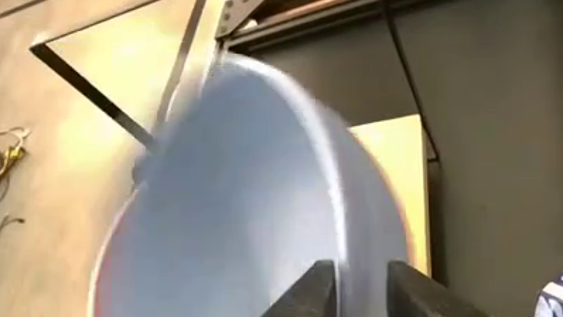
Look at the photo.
1. How much distance separates the camera from the spot at (186, 212)? Round it.
approximately 20 cm
2. How far would I have to move to get from the spot at (521, 37) to the spot at (406, 7) in a straight line? Round it.
approximately 11 cm
3. How far into the scene is the spot at (81, 118), counting from the camera? Round it.
approximately 243 cm
4. Please tell me whether the spot at (229, 187) or the spot at (402, 55) is farther from the camera.
the spot at (402, 55)
